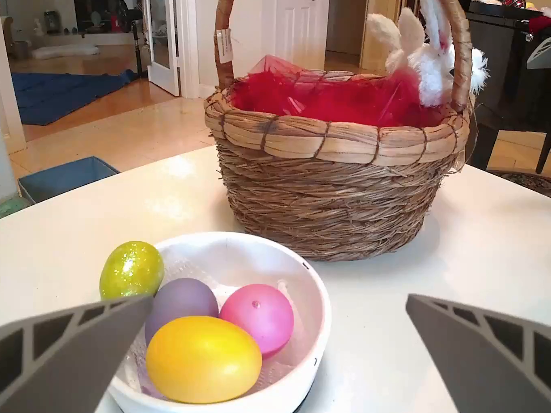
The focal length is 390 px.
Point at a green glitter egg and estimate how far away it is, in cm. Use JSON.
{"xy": [131, 268], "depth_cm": 21.3}
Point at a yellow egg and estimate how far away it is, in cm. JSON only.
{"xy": [203, 358], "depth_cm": 16.9}
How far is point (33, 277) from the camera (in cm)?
30.8
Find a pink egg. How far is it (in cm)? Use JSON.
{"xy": [256, 319], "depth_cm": 20.0}
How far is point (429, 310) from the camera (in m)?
0.10
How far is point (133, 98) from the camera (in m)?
3.58
